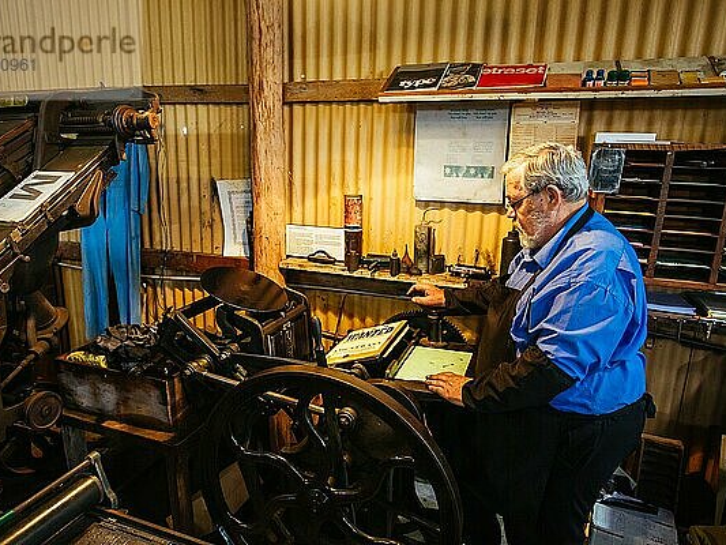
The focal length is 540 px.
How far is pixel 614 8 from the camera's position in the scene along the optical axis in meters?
2.46

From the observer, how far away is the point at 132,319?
357 centimetres

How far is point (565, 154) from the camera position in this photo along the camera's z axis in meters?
1.72

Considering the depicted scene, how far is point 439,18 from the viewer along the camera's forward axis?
2721 millimetres

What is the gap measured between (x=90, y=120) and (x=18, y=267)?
67 cm

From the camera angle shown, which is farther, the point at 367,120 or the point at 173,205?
the point at 173,205

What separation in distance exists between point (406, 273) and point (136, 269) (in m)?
1.88

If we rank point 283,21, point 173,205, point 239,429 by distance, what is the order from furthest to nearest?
point 173,205 > point 283,21 > point 239,429

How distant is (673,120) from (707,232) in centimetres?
58

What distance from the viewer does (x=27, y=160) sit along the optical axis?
2204mm

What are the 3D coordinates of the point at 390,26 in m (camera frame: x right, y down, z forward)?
(0.14, -1.28, 2.81)

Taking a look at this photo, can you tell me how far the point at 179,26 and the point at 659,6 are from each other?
2576 mm

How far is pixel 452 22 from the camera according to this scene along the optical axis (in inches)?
106

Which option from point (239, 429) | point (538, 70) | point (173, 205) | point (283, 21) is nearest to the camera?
point (239, 429)

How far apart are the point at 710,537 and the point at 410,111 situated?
2316 millimetres

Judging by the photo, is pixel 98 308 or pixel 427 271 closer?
pixel 427 271

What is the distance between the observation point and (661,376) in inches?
106

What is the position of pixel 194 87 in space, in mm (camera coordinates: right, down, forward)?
(-1034, -1128, 3265)

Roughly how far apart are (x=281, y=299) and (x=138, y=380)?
0.65 meters

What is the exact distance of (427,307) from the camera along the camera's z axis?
2.43 metres

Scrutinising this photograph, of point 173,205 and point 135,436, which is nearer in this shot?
point 135,436

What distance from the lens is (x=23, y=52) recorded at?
3684 millimetres

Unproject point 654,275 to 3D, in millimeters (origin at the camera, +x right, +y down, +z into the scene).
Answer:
(1202, 14, 2266)
